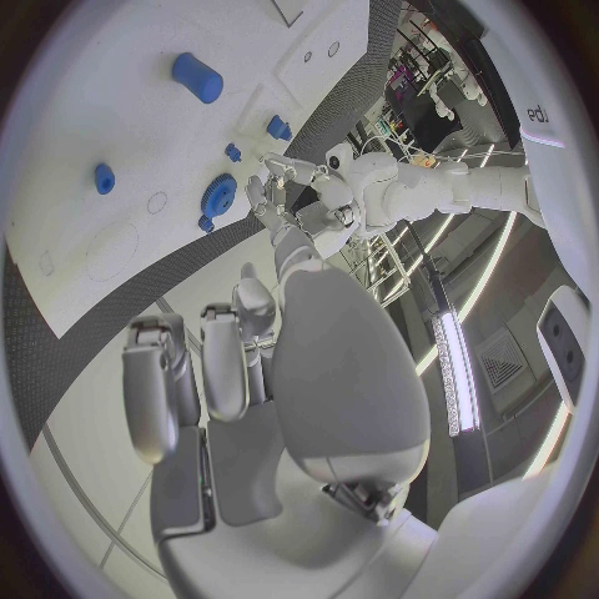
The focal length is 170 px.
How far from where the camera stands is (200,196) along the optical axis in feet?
0.637

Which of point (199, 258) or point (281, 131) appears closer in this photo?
point (281, 131)

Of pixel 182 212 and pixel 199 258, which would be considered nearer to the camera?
pixel 182 212

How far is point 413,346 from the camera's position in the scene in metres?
1.945

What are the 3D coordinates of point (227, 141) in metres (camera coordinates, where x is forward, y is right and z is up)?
(0.159, -0.079, 0.152)

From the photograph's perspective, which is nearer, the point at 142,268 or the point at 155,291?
the point at 142,268

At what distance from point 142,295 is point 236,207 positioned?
0.220 meters

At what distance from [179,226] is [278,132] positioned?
0.568 ft

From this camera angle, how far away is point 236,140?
0.168 m

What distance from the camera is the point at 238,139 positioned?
17.0 centimetres

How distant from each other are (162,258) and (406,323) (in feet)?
9.009

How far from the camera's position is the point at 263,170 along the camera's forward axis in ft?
0.931

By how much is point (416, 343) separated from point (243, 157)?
2.572 m

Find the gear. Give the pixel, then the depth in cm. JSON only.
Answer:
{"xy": [220, 195], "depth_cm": 20.8}

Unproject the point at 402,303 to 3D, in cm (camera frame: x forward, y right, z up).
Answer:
(237.5, 175.9, -6.6)

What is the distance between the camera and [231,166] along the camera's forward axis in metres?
0.202

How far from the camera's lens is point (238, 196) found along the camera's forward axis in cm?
28.8

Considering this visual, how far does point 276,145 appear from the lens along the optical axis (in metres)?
0.247
